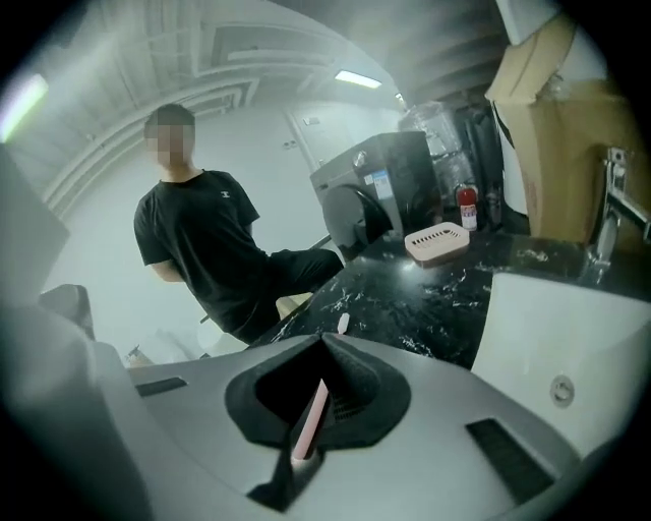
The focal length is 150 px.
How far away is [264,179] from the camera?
5.529ft

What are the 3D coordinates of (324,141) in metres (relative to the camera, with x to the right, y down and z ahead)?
(0.034, -1.767, 2.062)

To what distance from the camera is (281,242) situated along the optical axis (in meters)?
1.875

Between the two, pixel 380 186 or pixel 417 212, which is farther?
pixel 417 212

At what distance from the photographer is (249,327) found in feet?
1.819

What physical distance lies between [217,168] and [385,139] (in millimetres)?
1746

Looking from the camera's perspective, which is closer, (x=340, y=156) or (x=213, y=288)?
(x=213, y=288)

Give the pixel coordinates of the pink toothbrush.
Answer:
(313, 418)

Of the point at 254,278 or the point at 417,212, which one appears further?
the point at 417,212

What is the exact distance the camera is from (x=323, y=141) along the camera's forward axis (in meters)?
2.057

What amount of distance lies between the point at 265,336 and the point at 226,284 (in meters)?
0.344

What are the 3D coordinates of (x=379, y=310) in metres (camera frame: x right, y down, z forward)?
(0.085, 0.082, 0.213)

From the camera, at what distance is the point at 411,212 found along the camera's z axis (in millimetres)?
632

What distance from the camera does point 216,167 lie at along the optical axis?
4.467ft

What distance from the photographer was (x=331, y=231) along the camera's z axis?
1.034 m

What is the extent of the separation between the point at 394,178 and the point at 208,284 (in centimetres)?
81.5

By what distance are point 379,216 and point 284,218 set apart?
146.9cm

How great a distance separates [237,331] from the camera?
546 mm
